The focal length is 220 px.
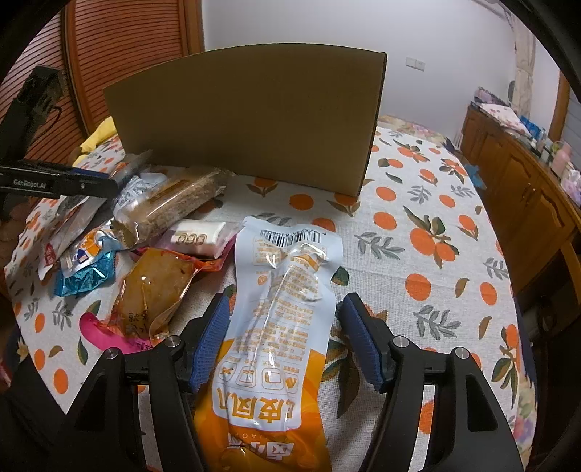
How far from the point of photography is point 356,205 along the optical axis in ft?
0.582

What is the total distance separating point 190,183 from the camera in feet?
0.524

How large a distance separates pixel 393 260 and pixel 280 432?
4.93 inches

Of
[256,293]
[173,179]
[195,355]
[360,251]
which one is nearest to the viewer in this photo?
[195,355]

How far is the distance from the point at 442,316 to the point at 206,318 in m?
0.139

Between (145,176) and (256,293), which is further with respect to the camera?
(145,176)

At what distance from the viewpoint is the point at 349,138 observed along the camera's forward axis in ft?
0.472

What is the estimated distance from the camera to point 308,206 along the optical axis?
0.177 metres

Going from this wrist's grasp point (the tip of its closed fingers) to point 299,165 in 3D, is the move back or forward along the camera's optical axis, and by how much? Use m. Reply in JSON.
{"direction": "forward", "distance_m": 0.048}

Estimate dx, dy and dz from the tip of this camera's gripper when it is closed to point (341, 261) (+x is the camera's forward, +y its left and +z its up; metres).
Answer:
(0.006, -0.034, 0.024)

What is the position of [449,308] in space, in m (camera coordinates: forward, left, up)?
(0.115, -0.109, -0.045)

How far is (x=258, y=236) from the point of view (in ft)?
0.456

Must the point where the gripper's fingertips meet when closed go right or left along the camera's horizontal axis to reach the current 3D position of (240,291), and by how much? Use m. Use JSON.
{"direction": "left", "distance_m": 0.027}

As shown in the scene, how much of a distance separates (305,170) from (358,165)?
0.045 m

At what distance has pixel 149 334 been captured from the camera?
0.087 m

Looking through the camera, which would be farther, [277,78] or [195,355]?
[277,78]

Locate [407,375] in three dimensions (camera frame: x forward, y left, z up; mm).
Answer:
(54, -40, -43)

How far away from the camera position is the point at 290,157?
0.174m

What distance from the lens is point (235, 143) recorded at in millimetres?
179

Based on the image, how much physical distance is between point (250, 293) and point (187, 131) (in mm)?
163

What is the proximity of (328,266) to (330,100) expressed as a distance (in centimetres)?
10.9

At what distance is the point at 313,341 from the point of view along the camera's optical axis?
10.3 centimetres

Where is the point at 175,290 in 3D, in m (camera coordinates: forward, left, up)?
(0.105, 0.057, -0.026)

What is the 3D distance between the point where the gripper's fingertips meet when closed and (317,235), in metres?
0.047

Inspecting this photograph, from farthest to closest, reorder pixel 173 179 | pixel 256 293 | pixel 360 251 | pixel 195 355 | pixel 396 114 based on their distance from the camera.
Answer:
pixel 396 114 > pixel 173 179 > pixel 360 251 > pixel 256 293 > pixel 195 355

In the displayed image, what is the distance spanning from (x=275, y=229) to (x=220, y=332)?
8.1cm

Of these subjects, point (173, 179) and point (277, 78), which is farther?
point (173, 179)
